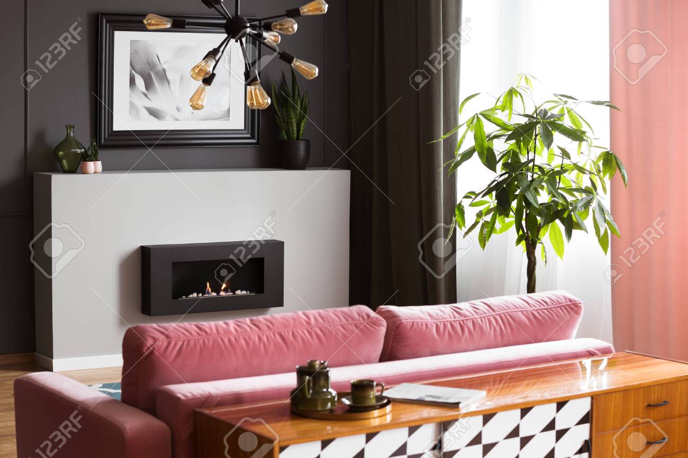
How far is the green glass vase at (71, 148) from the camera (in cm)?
537.5
